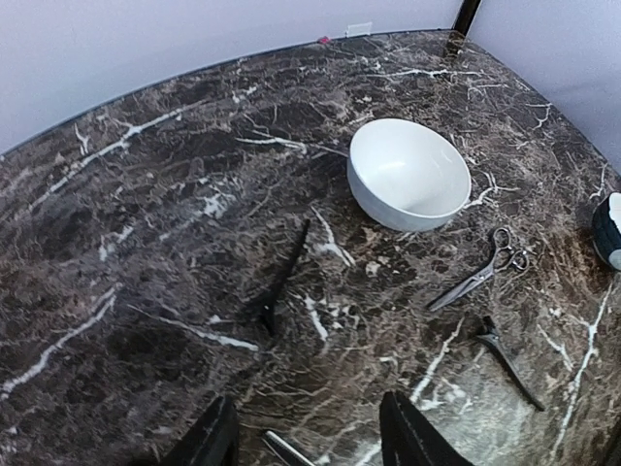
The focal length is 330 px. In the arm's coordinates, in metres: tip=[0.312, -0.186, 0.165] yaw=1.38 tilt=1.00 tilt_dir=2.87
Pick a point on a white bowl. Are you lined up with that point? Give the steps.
White bowl: at (408, 175)
Spot straight below the gripper: (285, 420)
Gap right in the picture ≈ 0.119 m
Gap up in the picture ≈ 0.219 m
Picture right, in the arm's axes = (cos(yaw), sin(yaw)) = (cos(1.38), sin(1.38)) = (0.190, 0.982)
Picture up, in the arm's axes = (-sin(yaw), cos(yaw)) = (-0.982, 0.190)
Move = gap right · picture right + gap up · picture up = 0.119 · (0.190, 0.982) + 0.219 · (-0.982, 0.190) = (-0.192, 0.158) m
New position = tip + move = (0.312, -0.186) + (-0.192, 0.158) = (0.120, -0.028) m
Length of the move = √((-0.192)² + 0.158²) = 0.249 m
Lined up (within 0.02 m)? 0.249 ≥ 0.02, so no
